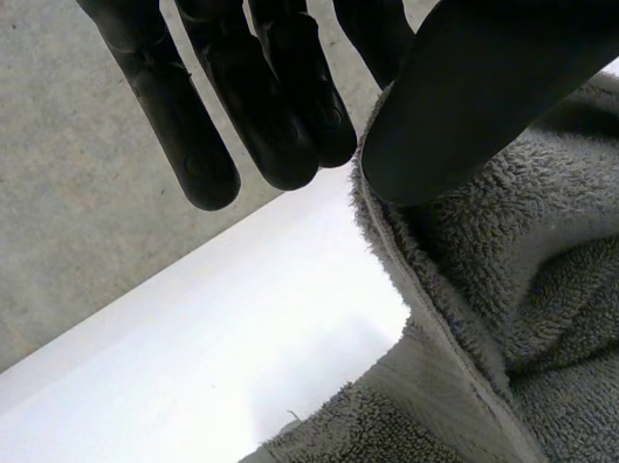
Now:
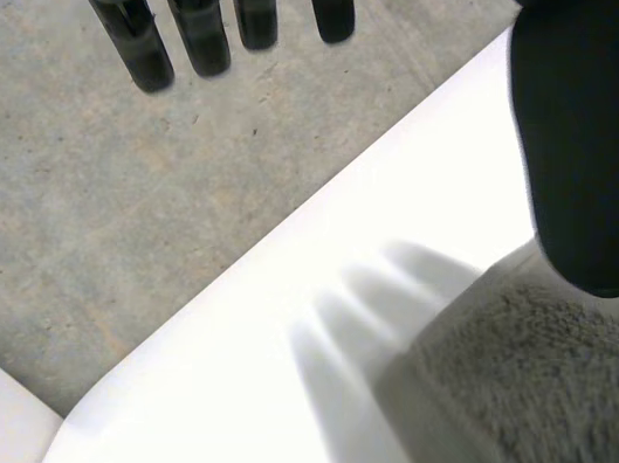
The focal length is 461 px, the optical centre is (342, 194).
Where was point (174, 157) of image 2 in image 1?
[94, 204]
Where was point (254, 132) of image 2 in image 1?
[162, 192]
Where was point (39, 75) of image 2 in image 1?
out of view
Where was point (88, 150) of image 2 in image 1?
[23, 191]
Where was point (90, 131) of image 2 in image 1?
[27, 177]
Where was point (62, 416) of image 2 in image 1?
out of view
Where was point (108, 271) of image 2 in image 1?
[25, 286]
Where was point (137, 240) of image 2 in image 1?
[53, 264]
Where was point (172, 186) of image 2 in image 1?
[89, 226]
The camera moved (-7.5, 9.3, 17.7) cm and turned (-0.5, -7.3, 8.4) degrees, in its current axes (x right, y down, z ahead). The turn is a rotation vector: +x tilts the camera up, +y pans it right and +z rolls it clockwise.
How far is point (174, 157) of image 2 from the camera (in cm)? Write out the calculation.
In image 1: (94, 204)
Lens distortion: small
Without the rotation = (94, 204) rotated by (0.5, 7.3, -8.4) degrees = (169, 229)
Shift in y = 229 - 157 = 72 px
Pixels from centre = 229 - 194 = 35 px
Depth = (focal length * move down - pixels from centre * move ahead) / shift = (461 * 9.3 - 35 * 17.7) / 72 = (4287.3 - 619.5) / 72 = 3667.8 / 72 = 50.9 cm
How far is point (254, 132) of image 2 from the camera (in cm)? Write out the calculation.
In image 1: (162, 192)
Lens distortion: small
Without the rotation = (162, 192) rotated by (0.5, 7.3, -8.4) degrees = (228, 209)
Shift in y = 209 - 132 = 77 px
Pixels from centre = 209 - 194 = 15 px
Depth = (focal length * move down - pixels from centre * move ahead) / shift = (461 * 9.3 - 15 * 17.7) / 77 = (4287.3 - 265.5) / 77 = 4021.8 / 77 = 52.2 cm
